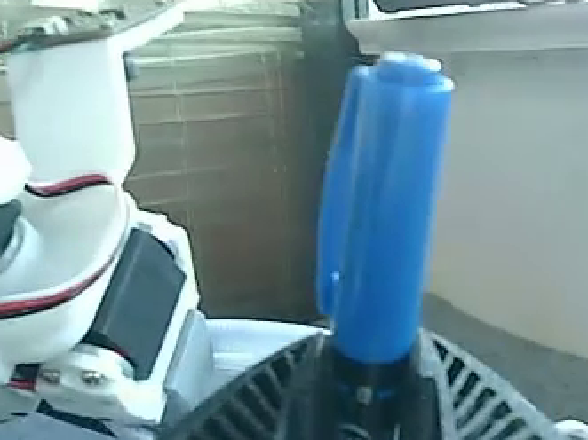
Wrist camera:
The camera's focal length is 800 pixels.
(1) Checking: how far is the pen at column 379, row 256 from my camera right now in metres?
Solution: 0.114 m
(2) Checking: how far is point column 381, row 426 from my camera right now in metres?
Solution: 0.123 m
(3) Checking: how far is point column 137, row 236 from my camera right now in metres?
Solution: 0.207 m
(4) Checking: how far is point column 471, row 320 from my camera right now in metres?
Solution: 0.708 m
